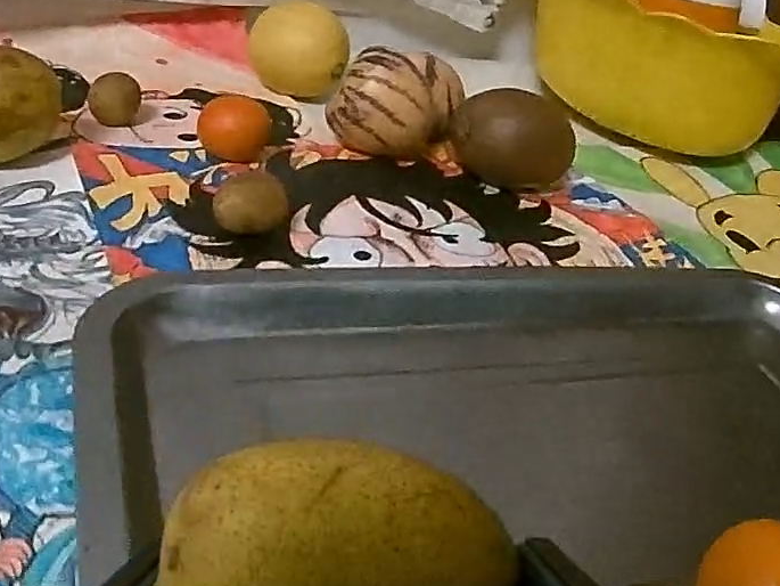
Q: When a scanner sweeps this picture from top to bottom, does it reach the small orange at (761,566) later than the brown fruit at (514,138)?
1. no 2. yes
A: 2
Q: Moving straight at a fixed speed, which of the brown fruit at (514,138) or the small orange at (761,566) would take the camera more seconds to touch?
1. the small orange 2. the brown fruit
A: 2
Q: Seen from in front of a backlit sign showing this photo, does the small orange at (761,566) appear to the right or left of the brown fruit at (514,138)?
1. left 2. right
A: 2
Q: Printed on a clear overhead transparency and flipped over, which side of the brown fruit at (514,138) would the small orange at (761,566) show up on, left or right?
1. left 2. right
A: 1
